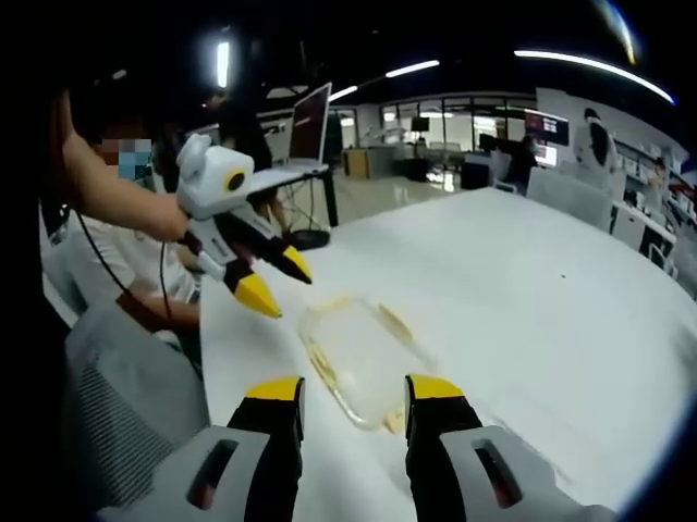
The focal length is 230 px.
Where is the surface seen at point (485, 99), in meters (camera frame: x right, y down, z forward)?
(2.978, -3.746, 3.457)

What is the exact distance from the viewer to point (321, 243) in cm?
49.3

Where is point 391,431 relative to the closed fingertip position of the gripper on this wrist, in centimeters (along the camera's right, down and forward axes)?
(2.6, 9.6, 4.4)

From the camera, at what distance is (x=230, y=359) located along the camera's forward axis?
254mm

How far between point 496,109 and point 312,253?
558.6 cm

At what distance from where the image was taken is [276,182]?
53.3 cm

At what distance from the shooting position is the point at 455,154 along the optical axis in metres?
4.087

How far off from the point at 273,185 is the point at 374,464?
1.901 ft

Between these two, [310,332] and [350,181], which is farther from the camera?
[350,181]

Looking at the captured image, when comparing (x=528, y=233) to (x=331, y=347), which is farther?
(x=528, y=233)

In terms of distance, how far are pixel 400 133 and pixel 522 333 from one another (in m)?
5.575

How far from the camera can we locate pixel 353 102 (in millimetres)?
4645

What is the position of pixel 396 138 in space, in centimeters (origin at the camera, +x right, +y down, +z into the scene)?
(107.1, -302.9, 474.6)

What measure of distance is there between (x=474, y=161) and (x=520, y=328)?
377.5 cm

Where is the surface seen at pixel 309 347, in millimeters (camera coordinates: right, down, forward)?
(-51, 98, 269)

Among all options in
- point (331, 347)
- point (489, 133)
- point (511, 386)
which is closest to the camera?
point (511, 386)

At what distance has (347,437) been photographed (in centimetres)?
16.9

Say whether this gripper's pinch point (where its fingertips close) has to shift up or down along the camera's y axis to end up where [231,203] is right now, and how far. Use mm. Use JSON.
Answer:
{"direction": "up", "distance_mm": 126}

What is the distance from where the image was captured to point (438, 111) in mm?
4310

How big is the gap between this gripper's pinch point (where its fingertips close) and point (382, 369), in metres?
0.122

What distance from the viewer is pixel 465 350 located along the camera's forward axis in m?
0.237

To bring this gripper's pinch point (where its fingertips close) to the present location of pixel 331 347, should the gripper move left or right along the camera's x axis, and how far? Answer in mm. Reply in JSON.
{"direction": "left", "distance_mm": 35}

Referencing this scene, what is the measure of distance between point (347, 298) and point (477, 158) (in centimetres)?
380.0

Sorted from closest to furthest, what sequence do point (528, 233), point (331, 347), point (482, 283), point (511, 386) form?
point (511, 386), point (331, 347), point (482, 283), point (528, 233)

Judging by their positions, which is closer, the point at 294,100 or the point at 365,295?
the point at 365,295

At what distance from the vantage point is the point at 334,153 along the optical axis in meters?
5.070

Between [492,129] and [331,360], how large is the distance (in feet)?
18.568
